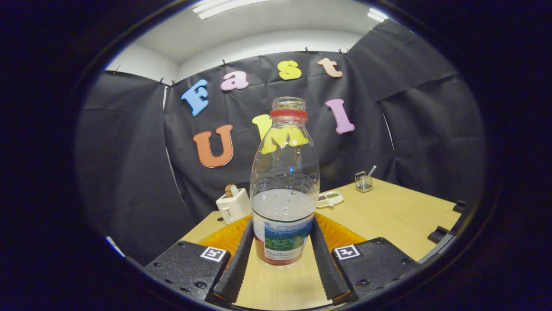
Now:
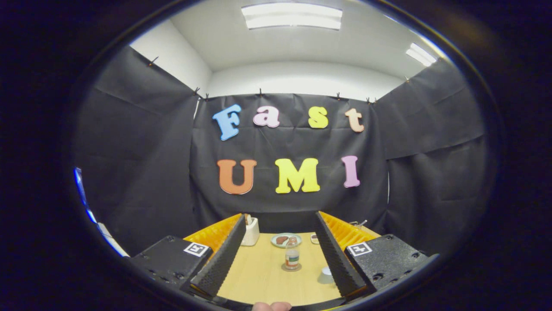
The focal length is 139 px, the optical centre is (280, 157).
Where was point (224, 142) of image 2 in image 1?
[196, 116]
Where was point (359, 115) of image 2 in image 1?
[333, 62]
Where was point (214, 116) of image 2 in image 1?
[183, 96]
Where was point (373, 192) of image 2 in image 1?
[373, 138]
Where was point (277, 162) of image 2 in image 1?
[254, 120]
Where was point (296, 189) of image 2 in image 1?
[282, 145]
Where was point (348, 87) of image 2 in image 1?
[316, 45]
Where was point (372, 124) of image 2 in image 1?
[350, 70]
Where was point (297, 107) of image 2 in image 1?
[264, 65]
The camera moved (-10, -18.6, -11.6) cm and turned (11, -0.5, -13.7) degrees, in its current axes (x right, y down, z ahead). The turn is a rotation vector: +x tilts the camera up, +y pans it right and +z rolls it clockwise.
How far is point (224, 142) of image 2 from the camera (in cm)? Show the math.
Same point in image 1: (196, 116)
Lens distortion: too large to triangulate
Depth by eye ≈ 108.6 cm
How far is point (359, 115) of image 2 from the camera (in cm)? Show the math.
Same point in image 1: (333, 62)
Lens distortion: too large to triangulate
Depth by eye ≈ 120.1 cm
